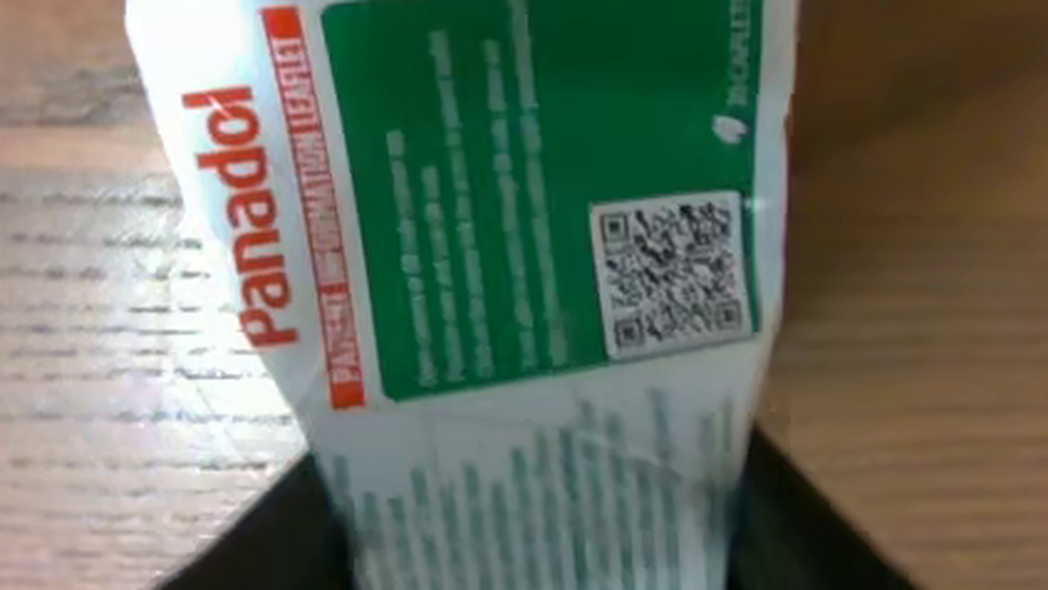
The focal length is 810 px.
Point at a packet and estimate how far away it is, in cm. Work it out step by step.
Position in the image: (471, 83)
Edges: (219, 255), (781, 255)
Apparent size = 781 - 219 = 562 px
Actual size: about 4.8 cm
Depth = focal length * actual size / apparent size = 810 * 4.8 / 562 = 6.9 cm
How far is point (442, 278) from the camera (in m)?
0.067
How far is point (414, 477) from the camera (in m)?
0.071
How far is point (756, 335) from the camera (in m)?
0.072
